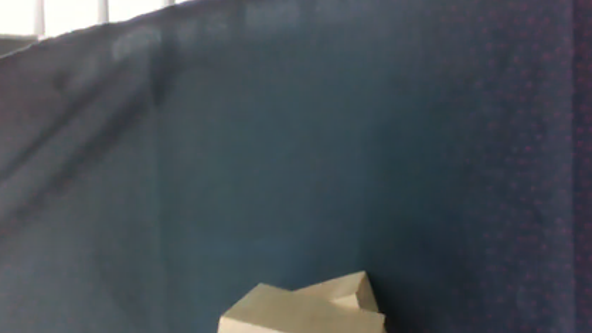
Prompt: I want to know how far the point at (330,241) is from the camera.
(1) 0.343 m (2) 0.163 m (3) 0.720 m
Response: 1

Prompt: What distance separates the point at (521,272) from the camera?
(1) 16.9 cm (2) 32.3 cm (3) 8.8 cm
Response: 2

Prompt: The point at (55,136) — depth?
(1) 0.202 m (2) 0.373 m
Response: 2

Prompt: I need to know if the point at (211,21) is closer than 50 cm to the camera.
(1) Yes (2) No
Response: 1

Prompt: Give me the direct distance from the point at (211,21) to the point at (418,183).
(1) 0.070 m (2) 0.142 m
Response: 2

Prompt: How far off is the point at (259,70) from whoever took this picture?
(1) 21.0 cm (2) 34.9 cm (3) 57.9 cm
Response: 2

